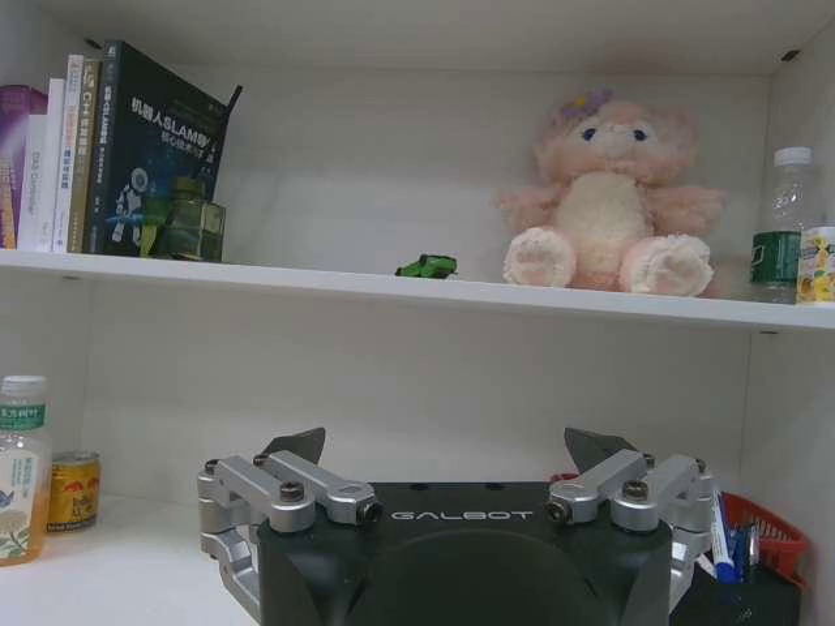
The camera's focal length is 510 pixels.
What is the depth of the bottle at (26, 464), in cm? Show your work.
Actual size: about 20.6 cm
Edges: (26, 376), (26, 561)
Size in the image = 561 - 376 = 185 px
Distance = focal length * actual size / size in the image = 510 * 20.6 / 185 = 56.8 cm
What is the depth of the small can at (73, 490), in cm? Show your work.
Actual size: about 9.8 cm
Edges: (71, 530), (77, 451)
Size in the image = sqrt((77 - 71)^2 + (530 - 451)^2) = 79 px
Distance = focal length * actual size / size in the image = 510 * 9.8 / 79 = 63.3 cm
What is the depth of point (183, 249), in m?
0.642
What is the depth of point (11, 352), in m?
0.664
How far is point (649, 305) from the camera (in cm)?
46.3
